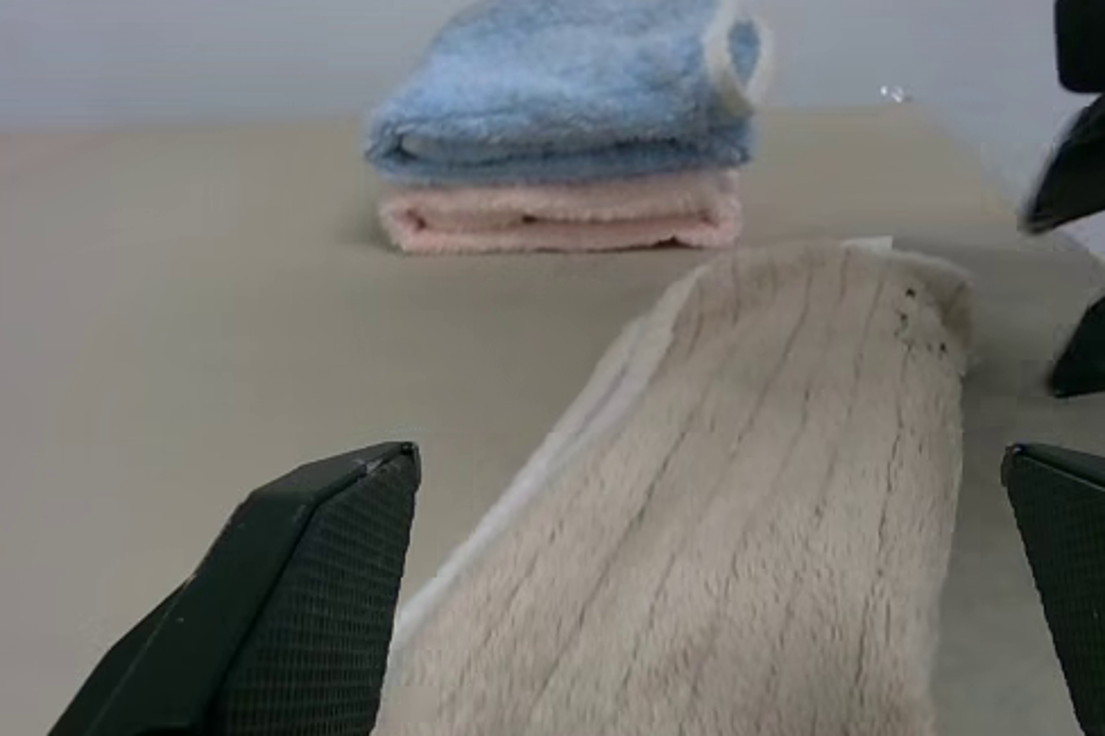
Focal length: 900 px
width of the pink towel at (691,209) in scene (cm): 2.8
